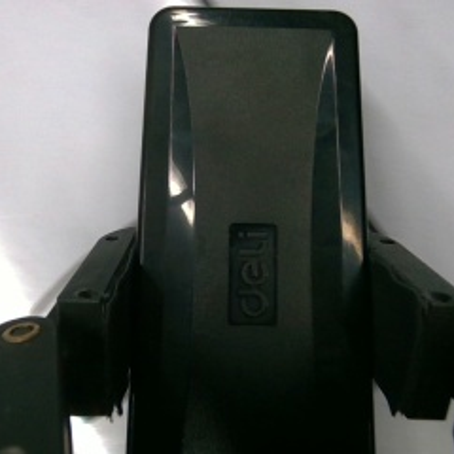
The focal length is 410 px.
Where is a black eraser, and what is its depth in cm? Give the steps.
Pixel: (254, 235)
Endpoints: (140, 229), (362, 229)
Size in pixels = 362 - 140 = 222 px
Physical size ≈ 4.2 cm
Depth = focal length · physical size / size in pixels = 410 · 4.2 / 222 = 7.8 cm
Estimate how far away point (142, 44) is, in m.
0.130
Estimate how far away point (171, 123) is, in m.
0.081
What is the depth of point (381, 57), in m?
0.133
